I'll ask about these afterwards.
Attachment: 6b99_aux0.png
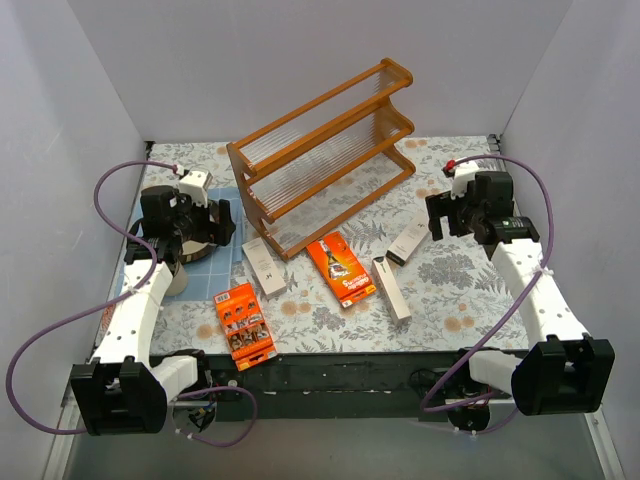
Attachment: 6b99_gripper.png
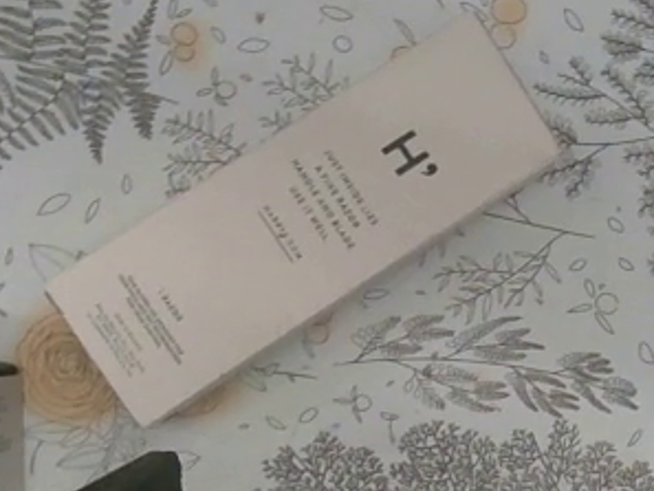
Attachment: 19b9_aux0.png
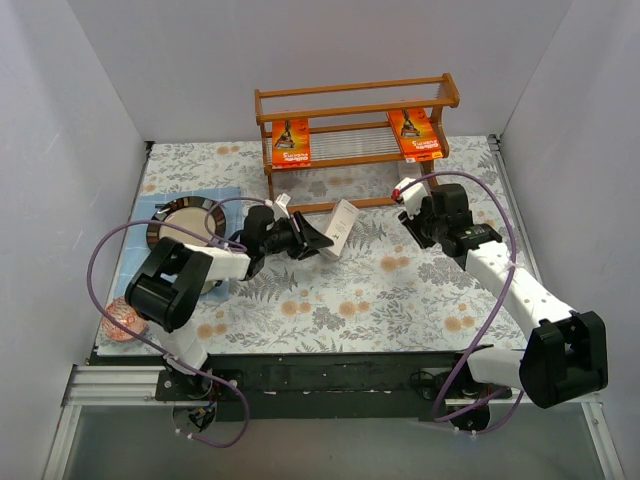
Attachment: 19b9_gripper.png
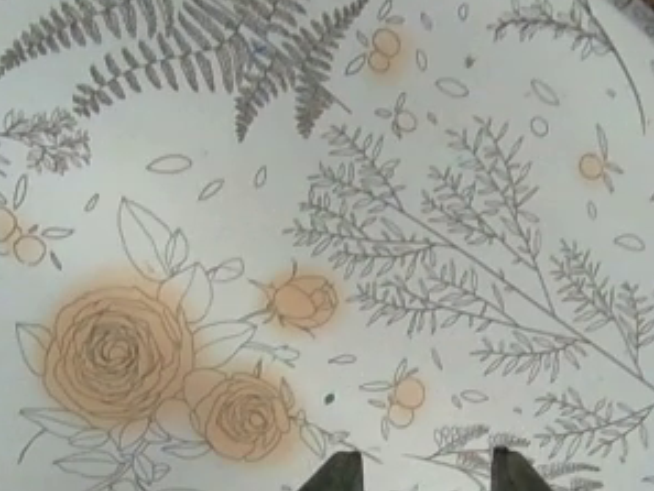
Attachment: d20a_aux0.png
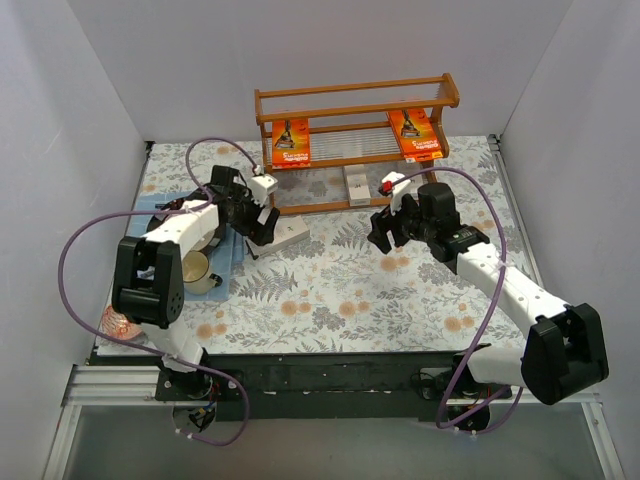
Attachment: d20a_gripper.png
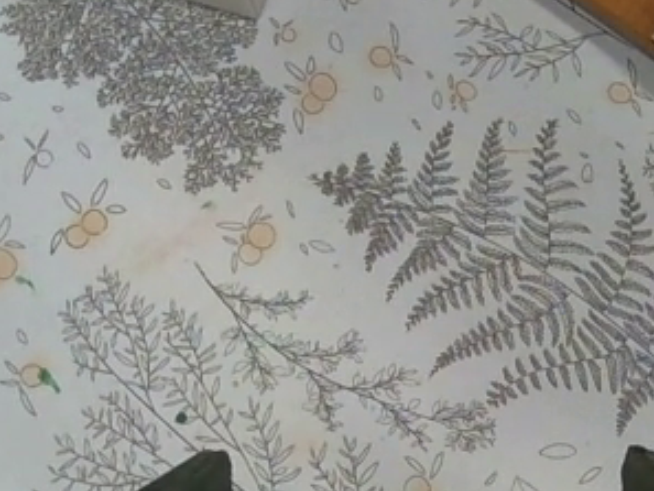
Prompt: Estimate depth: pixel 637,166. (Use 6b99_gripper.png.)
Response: about 315 millimetres

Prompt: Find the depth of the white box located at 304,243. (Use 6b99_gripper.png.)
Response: about 283 millimetres

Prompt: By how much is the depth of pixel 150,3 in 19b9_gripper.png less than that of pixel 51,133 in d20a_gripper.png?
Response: 73 millimetres

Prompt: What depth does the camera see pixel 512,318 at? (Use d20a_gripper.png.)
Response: about 296 millimetres

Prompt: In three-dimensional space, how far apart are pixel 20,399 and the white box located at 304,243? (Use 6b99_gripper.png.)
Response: about 119 millimetres

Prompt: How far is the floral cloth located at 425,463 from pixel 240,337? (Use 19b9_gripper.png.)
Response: about 72 millimetres

